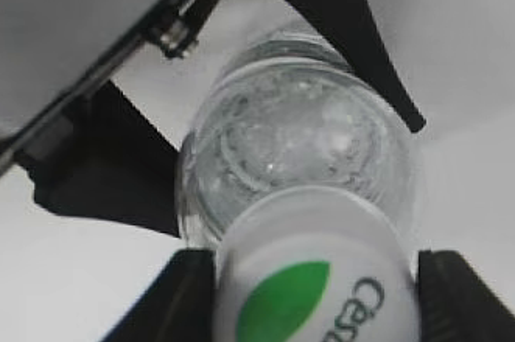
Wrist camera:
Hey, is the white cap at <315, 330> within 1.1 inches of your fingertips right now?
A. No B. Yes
B. Yes
